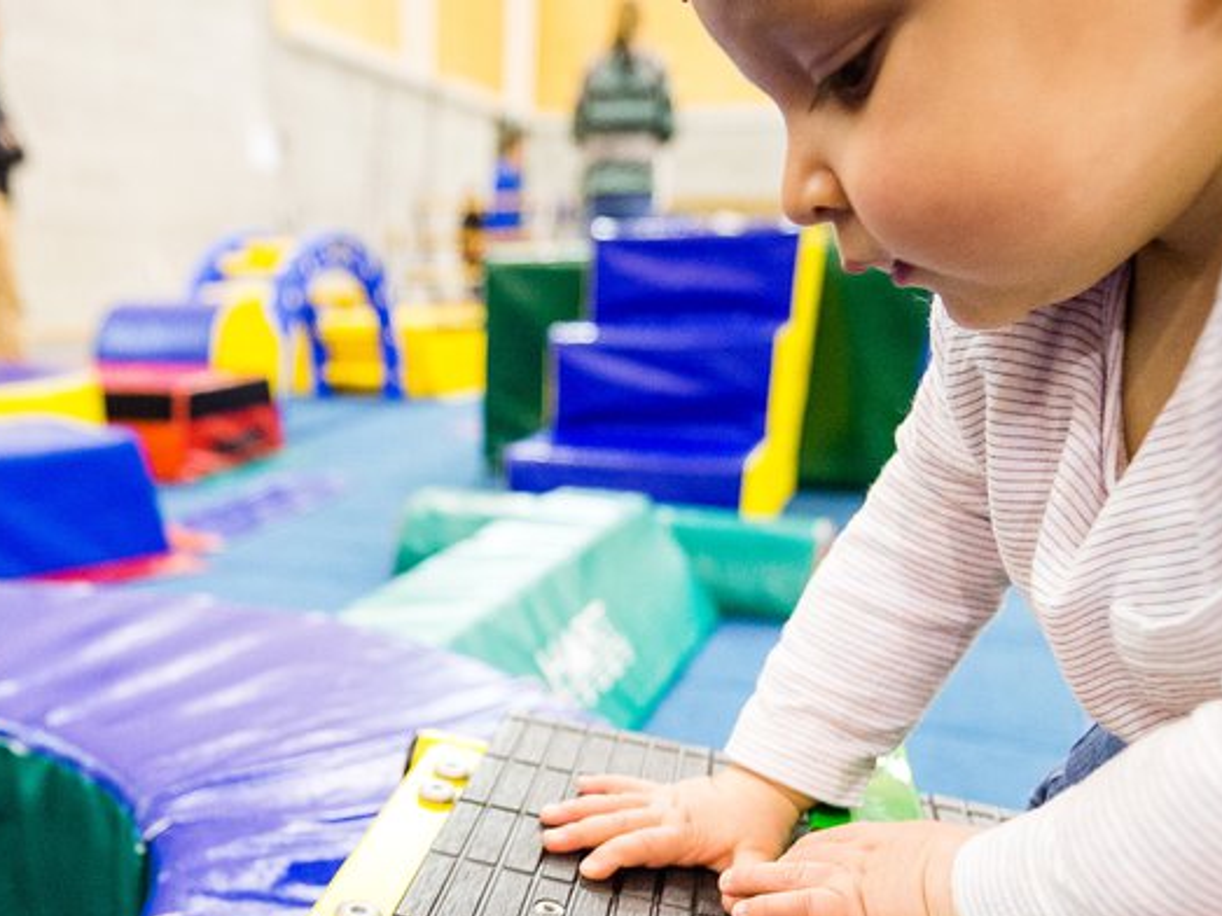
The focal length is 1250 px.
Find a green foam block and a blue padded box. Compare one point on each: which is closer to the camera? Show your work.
Green foam block: pixel (557, 599), depth: about 134.6 cm
Blue padded box: pixel (5, 498), depth: about 179.1 cm
Depths: 134.6 < 179.1
Answer: green foam block
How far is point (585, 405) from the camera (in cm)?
214.3
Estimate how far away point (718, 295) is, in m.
2.235
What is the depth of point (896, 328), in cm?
227.1
